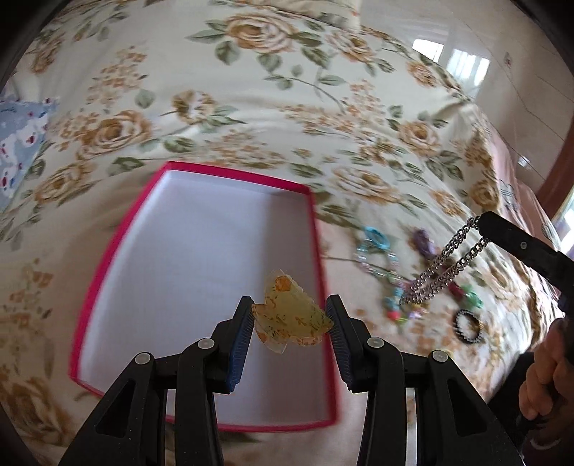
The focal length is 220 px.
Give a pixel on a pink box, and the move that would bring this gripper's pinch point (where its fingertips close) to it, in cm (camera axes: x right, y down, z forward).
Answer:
(316, 229), offset (2.9, -5.3, 12.2)

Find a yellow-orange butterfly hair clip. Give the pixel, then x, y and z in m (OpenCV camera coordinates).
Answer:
[291, 317], at (0.000, 0.036, 0.106)

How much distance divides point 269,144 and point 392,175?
0.289 meters

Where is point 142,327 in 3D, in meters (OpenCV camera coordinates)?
(-0.130, 0.072, 0.152)

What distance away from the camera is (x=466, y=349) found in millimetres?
197

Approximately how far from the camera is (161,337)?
153 millimetres

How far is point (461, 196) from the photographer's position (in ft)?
1.851

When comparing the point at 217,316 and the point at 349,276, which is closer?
the point at 217,316

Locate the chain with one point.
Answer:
[437, 263]

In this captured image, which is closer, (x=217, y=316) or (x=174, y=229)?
(x=217, y=316)

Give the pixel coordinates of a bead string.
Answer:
[380, 265]

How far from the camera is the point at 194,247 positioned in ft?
0.732

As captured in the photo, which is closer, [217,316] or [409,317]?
[217,316]

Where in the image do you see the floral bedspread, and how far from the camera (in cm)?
(251, 90), 40.8 cm

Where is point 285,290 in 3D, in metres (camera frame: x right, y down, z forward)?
(-0.003, 0.023, 0.112)

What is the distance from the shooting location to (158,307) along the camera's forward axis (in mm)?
169

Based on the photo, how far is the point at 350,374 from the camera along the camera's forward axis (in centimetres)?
6.9

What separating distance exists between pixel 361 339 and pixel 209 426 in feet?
0.212

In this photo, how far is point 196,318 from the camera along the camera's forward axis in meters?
0.177

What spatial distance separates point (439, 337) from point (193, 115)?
58.3cm

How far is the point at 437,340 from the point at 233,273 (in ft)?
0.815

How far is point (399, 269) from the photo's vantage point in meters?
0.279

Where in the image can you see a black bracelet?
(468,326)
